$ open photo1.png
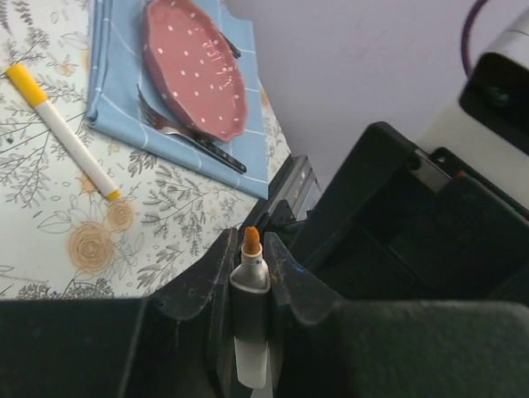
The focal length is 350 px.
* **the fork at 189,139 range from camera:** 407 millimeters
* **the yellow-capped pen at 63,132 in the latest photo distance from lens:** 269 millimeters
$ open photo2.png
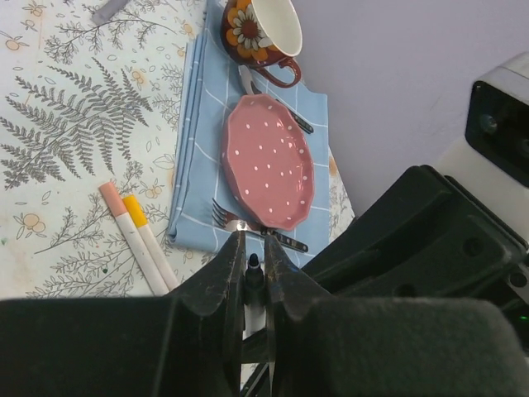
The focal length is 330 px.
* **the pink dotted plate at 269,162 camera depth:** 466 millimeters
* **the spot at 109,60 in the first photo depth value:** 321 millimeters
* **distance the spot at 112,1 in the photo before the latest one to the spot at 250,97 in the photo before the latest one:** 264 millimeters
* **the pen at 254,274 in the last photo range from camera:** 126 millimeters
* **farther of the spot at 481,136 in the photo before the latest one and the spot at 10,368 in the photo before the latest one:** The spot at 481,136 in the photo before the latest one
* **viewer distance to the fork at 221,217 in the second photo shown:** 385 millimeters
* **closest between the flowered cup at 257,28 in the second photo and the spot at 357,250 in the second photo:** The spot at 357,250 in the second photo
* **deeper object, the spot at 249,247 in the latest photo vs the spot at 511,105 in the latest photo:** The spot at 249,247 in the latest photo
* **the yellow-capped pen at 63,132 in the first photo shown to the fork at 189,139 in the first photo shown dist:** 157 millimeters
